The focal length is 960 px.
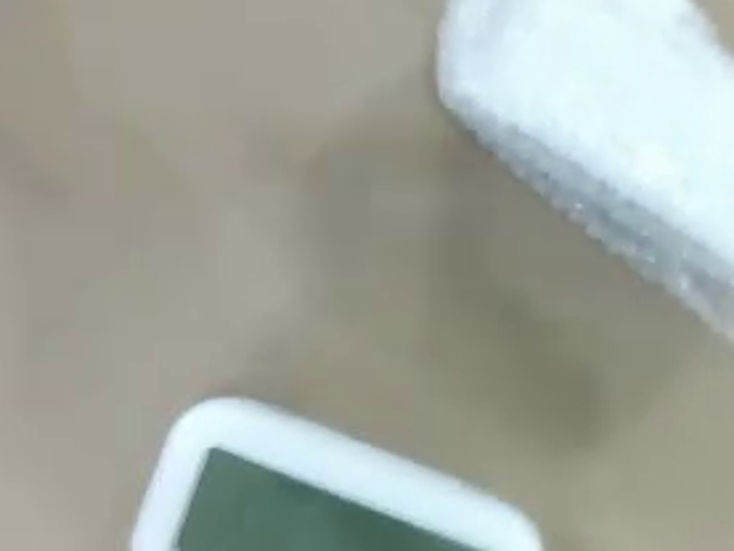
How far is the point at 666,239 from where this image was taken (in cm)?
31.1

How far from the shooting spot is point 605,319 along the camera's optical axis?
36.9cm

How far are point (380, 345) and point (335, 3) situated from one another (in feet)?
0.46

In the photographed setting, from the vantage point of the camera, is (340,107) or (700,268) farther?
(340,107)

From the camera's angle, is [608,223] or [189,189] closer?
[608,223]

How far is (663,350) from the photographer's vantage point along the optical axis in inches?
14.48

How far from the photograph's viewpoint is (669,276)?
1.148 ft

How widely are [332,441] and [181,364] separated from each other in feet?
0.26

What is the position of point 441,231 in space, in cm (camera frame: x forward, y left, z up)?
(37.3, -2.8, 1.7)

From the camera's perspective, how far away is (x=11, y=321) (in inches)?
14.69

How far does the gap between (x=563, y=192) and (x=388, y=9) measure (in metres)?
0.11

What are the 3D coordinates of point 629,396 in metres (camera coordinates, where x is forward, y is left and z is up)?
(0.366, -0.103, -0.046)

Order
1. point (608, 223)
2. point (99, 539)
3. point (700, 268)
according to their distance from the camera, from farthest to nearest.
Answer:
point (99, 539)
point (608, 223)
point (700, 268)

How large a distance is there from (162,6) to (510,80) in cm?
16.2

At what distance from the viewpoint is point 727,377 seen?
366 mm

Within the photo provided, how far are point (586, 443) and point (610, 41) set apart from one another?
158 millimetres

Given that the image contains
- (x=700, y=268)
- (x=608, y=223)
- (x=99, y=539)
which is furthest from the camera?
(x=99, y=539)

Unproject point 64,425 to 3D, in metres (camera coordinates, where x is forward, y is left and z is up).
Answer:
(0.369, 0.121, -0.057)

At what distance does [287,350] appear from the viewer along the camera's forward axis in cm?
37.0

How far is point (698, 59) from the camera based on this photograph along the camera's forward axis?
0.969ft

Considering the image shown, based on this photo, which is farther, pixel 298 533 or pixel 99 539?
pixel 99 539

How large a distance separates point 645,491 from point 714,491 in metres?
0.03

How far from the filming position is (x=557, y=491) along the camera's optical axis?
1.194 ft
